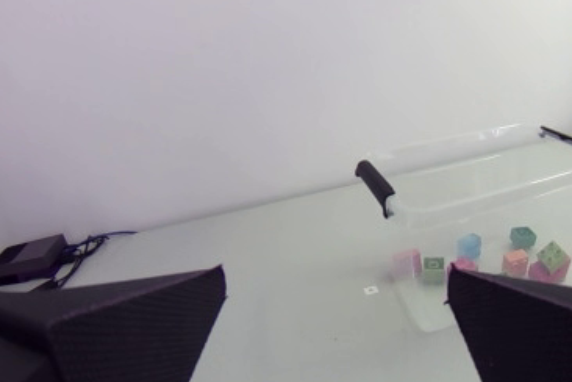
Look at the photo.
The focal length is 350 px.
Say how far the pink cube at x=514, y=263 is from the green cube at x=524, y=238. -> about 1.4 inches
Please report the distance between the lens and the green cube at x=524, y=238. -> about 13.8 inches
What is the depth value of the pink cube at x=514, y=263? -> about 14.5 inches
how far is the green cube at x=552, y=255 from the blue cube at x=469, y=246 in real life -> about 5.8 inches
